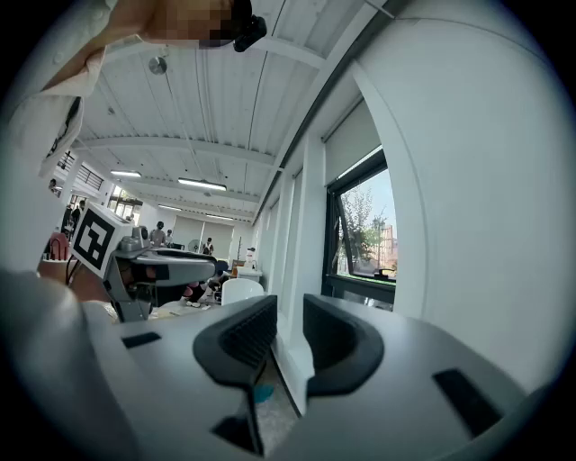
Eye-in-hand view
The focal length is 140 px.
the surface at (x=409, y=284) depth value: 0.293 metres
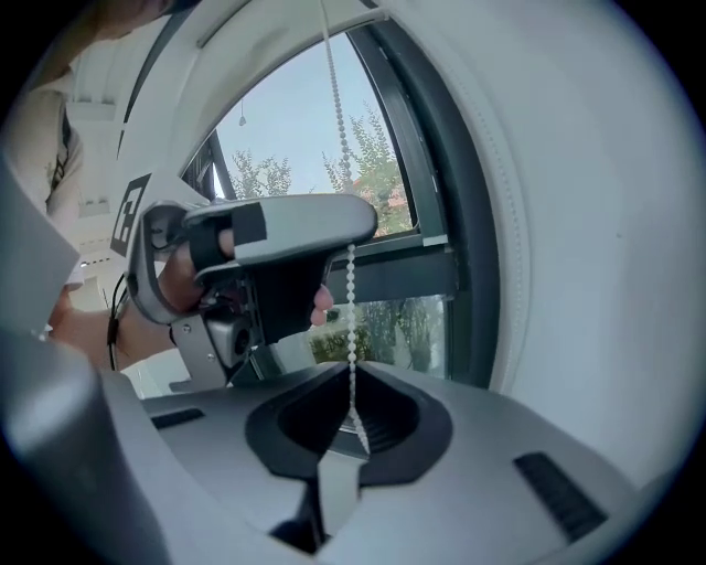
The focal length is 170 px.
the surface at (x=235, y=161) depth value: 0.498 metres
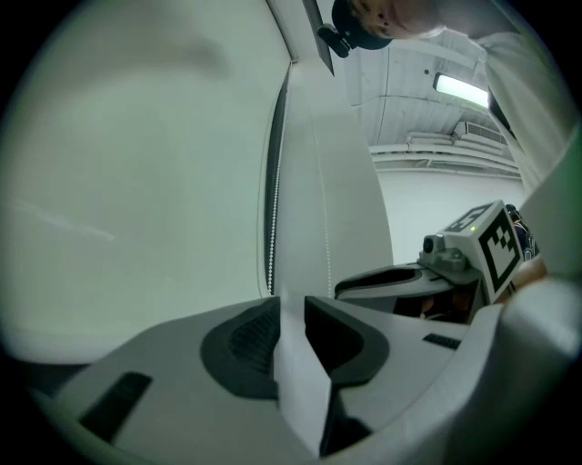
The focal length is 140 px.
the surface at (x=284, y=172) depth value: 0.335 metres
